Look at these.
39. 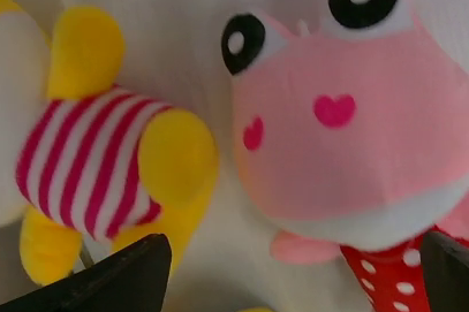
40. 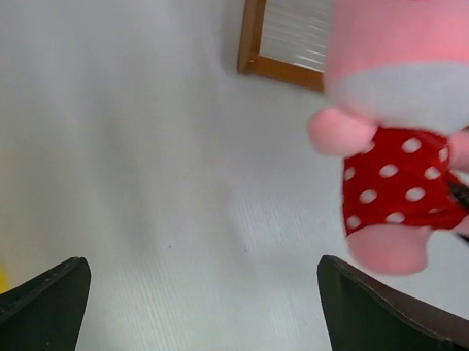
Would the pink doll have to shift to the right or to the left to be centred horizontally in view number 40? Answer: Left
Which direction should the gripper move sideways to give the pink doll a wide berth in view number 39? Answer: Left
